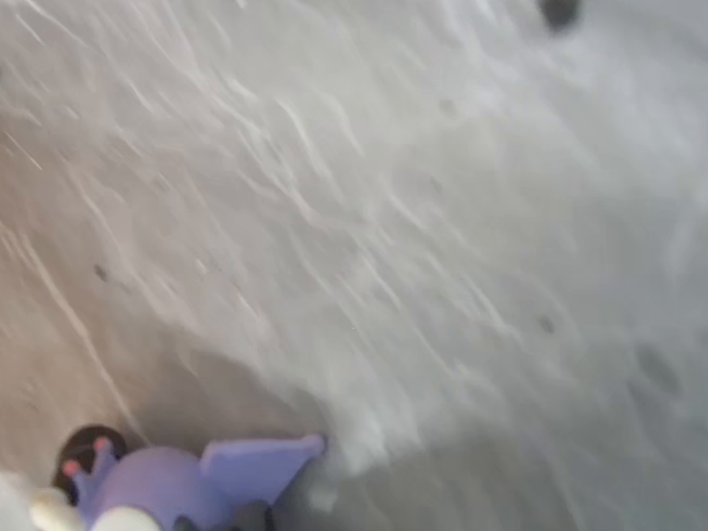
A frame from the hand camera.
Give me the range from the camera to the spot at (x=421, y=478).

9.7 cm.

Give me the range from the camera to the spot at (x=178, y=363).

11.7 cm.

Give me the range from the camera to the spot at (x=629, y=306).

8.6 cm.

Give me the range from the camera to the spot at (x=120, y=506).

8.6 cm.

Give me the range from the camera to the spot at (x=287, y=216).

10.7 cm.

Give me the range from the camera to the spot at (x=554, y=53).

8.9 cm.

